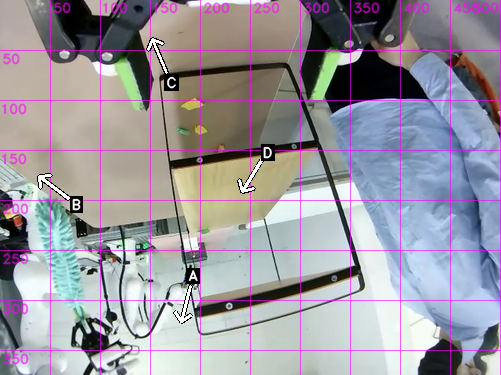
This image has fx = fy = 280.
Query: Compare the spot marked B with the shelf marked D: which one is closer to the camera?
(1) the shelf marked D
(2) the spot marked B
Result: 1
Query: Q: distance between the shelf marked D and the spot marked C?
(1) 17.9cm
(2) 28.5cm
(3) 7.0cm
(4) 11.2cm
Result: 2
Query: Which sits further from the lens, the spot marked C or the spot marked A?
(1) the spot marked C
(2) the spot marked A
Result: 2
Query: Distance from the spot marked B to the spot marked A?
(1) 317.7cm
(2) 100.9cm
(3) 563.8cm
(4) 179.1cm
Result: 1
